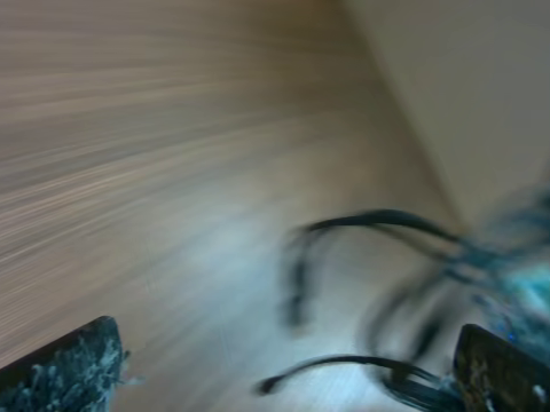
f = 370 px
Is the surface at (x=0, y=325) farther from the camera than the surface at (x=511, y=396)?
yes
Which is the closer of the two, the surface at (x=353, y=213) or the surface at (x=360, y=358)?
the surface at (x=360, y=358)
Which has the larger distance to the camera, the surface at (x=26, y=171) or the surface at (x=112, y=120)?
the surface at (x=112, y=120)
